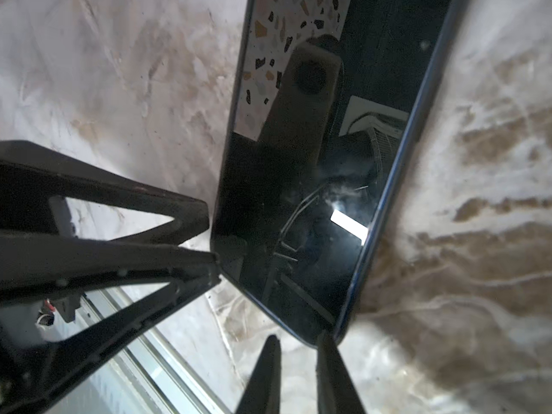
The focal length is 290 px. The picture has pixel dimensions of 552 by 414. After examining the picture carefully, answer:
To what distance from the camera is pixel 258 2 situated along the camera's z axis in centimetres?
10.8

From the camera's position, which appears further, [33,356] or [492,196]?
[33,356]

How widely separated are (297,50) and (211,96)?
2.13 inches

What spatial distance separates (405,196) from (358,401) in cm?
5.7

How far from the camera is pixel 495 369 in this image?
0.088 meters

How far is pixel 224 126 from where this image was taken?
137 mm

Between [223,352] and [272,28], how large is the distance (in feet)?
0.520

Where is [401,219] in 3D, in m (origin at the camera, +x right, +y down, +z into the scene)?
(0.043, 0.004, 0.095)

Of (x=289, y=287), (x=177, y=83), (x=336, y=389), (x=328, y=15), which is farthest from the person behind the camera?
(x=177, y=83)

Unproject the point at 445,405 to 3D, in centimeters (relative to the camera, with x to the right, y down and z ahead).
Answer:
(5.9, 6.4, 10.0)

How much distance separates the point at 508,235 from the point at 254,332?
4.72 inches

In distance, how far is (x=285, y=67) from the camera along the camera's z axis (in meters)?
0.106

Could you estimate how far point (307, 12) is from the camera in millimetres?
96

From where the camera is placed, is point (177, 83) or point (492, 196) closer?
point (492, 196)

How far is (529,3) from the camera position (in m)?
0.064

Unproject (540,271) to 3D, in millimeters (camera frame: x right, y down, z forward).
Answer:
(73, 17, 75)

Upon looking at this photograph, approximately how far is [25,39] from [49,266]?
0.285m

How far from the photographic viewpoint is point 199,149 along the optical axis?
0.152m

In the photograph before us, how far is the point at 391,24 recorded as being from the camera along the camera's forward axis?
8.0cm

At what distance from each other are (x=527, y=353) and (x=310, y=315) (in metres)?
0.071

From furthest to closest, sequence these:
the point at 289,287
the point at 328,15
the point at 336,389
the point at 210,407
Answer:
the point at 210,407, the point at 289,287, the point at 328,15, the point at 336,389

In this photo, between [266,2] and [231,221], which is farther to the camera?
[231,221]

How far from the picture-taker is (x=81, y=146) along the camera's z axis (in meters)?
0.237
